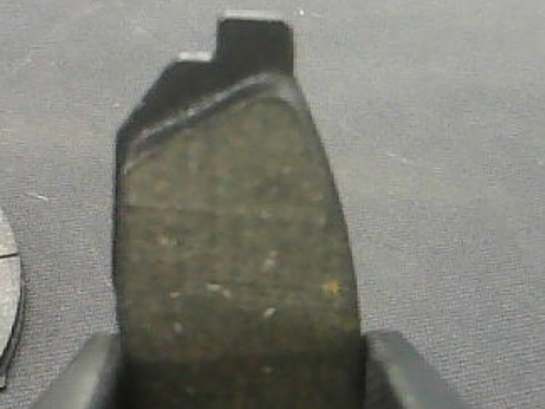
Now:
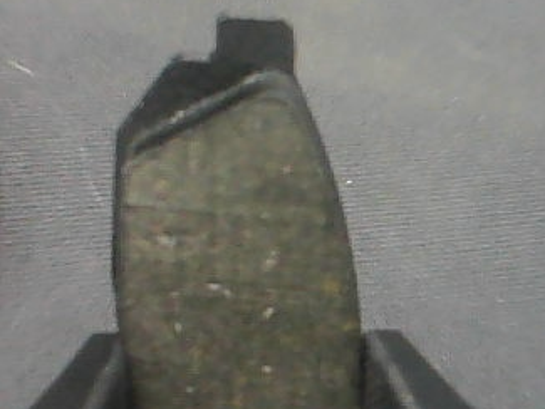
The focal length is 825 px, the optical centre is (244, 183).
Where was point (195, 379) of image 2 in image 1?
moved
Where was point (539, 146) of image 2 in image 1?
[466, 220]
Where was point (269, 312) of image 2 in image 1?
moved
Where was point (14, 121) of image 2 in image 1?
[36, 234]
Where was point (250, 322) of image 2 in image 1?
moved
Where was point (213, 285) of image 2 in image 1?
moved
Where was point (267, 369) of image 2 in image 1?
moved
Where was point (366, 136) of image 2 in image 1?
hidden
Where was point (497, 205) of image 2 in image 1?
[440, 265]
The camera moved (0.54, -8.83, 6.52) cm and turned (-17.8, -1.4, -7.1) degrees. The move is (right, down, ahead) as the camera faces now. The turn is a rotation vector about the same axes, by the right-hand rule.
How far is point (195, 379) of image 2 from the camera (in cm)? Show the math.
Same point in image 1: it moved, so can't triangulate
Depth by eye ≈ 11.6 cm
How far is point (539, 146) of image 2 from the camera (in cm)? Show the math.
Same point in image 1: (466, 220)
Lens distortion: small
With the camera's turn undone = (466, 220) rotated by (17.8, 1.4, 7.1) degrees = (505, -11)
Disparity in y = -11 − 146 = -157 px
Pixels from centre = -11 − 183 = -194 px
Depth = (focal length × move down − pixels from centre × move ahead) / disparity = (825 × (-8.83) − (-194) × 6.52) / (-157) = (-7284.75 − (-1264.88)) / (-157) = -6019.87 / (-157) = 38.3 cm
